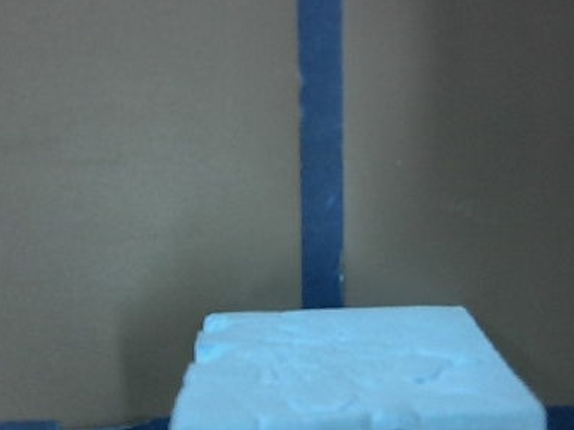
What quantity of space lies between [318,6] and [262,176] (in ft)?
0.13

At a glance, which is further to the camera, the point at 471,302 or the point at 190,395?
the point at 471,302

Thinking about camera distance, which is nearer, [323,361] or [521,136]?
[323,361]

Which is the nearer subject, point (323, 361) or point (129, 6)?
point (323, 361)

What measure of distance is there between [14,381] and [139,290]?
0.126 ft

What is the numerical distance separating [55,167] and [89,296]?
31 mm

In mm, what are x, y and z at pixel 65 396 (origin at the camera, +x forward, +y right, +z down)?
(168, -54, 44)

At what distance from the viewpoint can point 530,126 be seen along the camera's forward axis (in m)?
0.16

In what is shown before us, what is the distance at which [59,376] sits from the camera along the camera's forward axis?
0.549 feet

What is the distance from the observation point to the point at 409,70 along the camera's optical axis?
0.16 meters

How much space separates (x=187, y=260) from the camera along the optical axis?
0.534ft

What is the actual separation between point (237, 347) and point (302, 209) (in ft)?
0.12

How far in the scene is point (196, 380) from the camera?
0.406ft

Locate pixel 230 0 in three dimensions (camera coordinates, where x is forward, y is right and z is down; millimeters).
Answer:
(153, -12, -47)

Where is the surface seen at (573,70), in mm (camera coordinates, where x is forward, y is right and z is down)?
(155, 66, -33)

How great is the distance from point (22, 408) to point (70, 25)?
3.61 inches

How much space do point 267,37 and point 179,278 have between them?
0.06 metres

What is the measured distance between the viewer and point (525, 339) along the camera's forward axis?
165 millimetres

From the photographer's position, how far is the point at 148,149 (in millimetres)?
159

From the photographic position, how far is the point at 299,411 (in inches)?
4.28

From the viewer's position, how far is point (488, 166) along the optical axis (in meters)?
0.16
